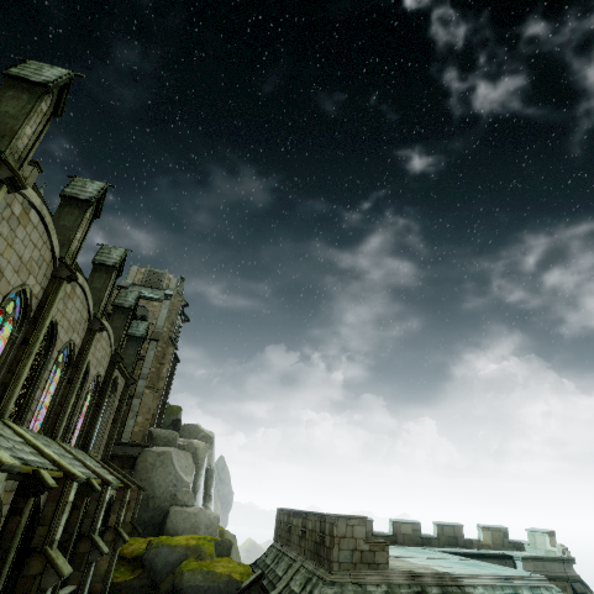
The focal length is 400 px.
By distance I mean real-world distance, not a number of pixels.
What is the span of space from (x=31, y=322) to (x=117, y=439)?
21.4 m

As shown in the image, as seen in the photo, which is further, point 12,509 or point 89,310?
point 89,310

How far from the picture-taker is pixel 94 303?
23.4 metres

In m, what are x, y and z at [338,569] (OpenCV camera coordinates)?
(1.60, 10.04, 14.45)

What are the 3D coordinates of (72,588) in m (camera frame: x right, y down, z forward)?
(-9.23, 12.13, 17.45)

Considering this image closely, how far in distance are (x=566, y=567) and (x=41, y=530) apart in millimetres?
30394

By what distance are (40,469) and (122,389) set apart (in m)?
22.2

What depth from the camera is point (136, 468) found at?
108 feet

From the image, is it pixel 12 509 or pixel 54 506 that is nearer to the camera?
pixel 12 509

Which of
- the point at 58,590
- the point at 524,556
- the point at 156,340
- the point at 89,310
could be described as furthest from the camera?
the point at 156,340

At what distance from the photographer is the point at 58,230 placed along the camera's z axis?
1842 centimetres

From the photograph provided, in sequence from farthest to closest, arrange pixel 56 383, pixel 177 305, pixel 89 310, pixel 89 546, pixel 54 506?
pixel 177 305, pixel 89 310, pixel 56 383, pixel 89 546, pixel 54 506

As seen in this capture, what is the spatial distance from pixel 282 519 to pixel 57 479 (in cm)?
1543

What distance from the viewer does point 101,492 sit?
1963 centimetres

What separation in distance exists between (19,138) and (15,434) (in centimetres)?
991

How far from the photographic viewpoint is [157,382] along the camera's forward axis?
125ft

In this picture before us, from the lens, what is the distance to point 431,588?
14375 millimetres

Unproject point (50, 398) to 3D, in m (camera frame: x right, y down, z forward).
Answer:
(-12.01, 5.00, 20.75)

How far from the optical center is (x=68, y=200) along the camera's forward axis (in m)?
19.2

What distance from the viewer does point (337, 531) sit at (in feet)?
49.4

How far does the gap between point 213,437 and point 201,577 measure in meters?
20.6

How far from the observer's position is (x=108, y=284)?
78.9 feet

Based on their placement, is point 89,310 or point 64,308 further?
point 89,310
